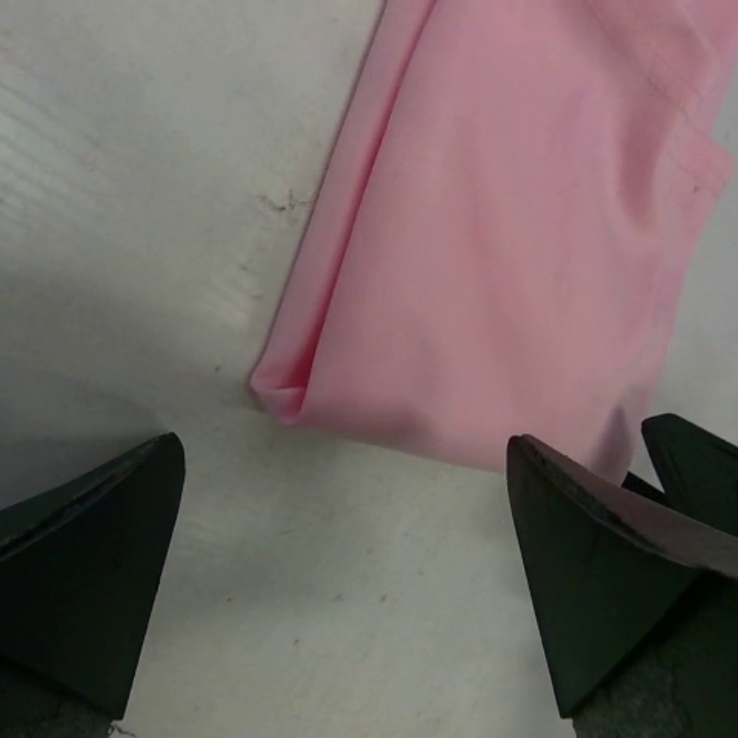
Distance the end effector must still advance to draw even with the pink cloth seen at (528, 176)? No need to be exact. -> 9 centimeters
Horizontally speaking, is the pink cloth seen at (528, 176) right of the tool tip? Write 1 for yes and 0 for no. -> 1
